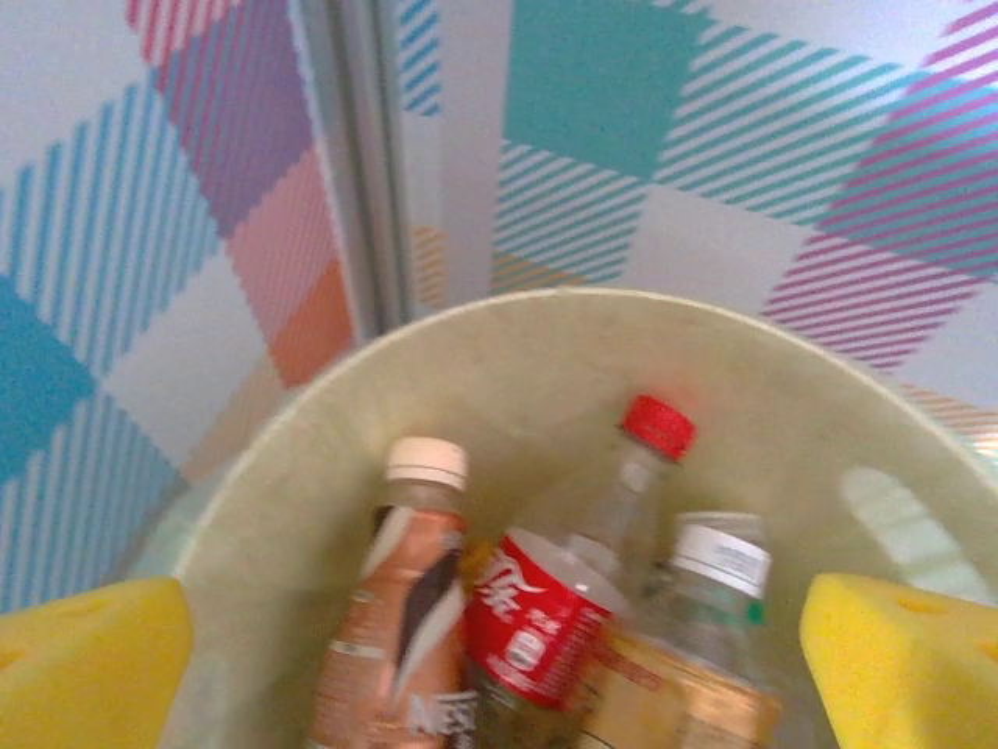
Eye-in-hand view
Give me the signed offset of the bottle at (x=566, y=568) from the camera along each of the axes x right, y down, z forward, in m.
(0.030, 0.075, 0.239)
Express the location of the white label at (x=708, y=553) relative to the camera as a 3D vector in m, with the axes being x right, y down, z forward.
(0.077, 0.062, 0.214)
